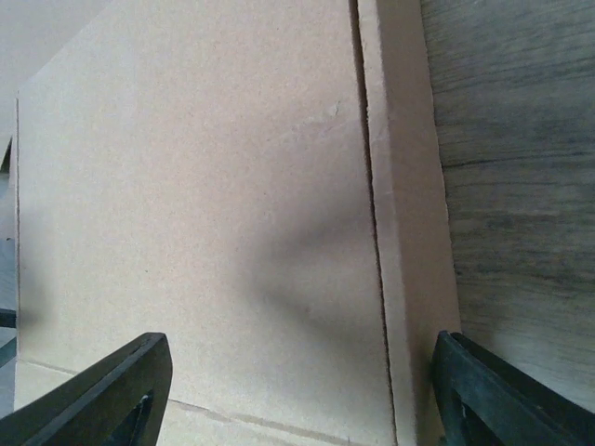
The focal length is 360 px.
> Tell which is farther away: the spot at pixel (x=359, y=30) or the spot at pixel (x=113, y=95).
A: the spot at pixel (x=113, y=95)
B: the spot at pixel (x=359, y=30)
A
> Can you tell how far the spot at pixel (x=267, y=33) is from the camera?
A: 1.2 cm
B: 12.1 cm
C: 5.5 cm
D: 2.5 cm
B
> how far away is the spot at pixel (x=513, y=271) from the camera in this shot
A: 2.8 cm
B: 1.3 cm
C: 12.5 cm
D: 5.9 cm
C
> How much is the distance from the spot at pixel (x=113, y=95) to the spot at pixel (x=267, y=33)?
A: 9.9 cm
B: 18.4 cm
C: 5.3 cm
A
